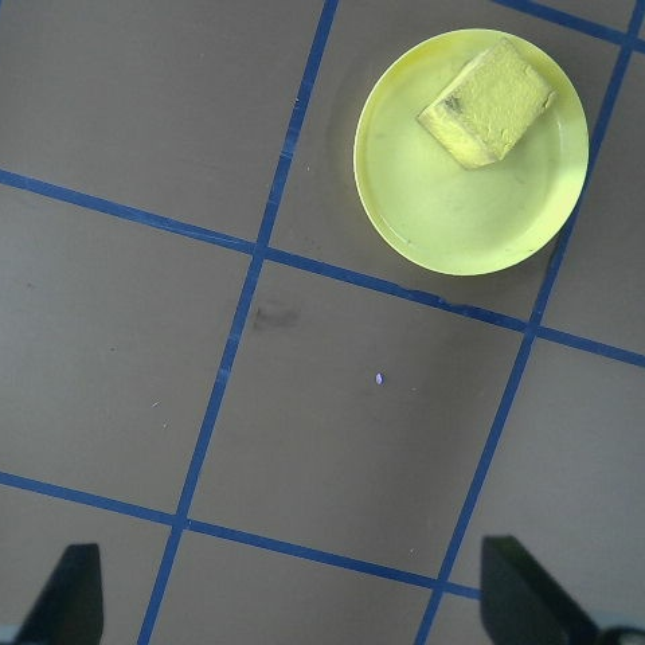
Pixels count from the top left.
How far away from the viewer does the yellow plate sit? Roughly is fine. 50 cm or so.
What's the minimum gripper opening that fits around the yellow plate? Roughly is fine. Around 18 cm across.
